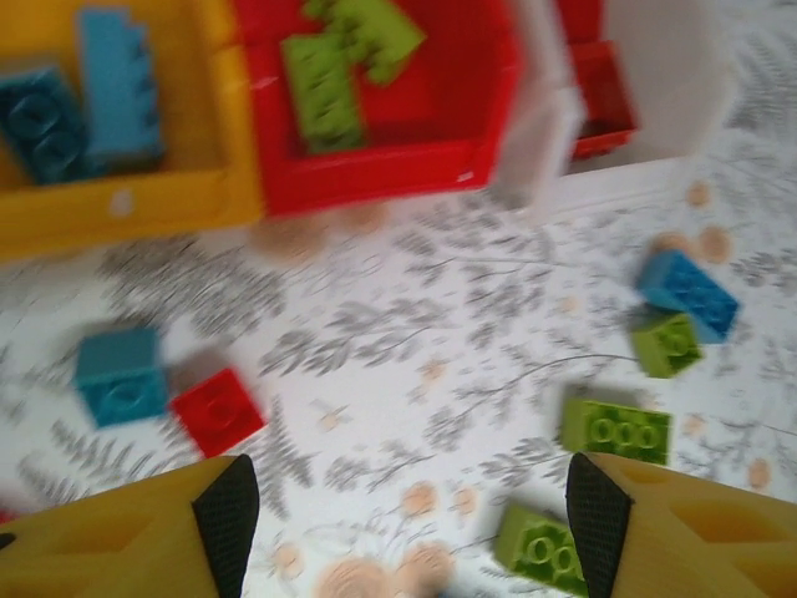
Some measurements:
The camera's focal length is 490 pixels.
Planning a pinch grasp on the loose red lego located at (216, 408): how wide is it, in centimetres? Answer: The loose red lego located at (216, 408): about 3 cm.
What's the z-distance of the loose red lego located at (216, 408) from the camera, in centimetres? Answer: Maybe 22 cm.
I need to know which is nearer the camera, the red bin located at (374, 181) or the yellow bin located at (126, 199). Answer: The yellow bin sits closer.
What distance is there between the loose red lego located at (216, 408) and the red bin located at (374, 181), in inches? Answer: About 5 in.
